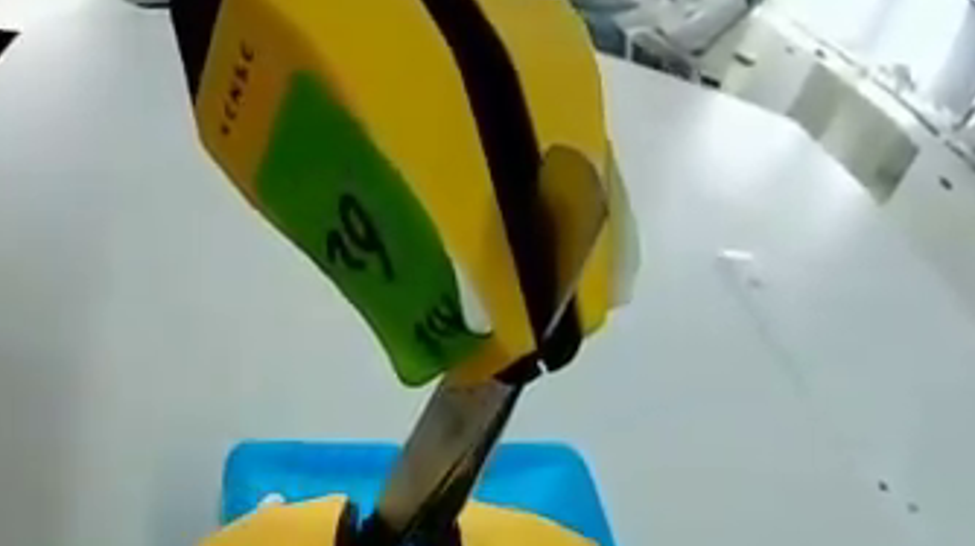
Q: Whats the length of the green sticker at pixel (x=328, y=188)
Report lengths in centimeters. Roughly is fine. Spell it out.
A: Three centimetres.
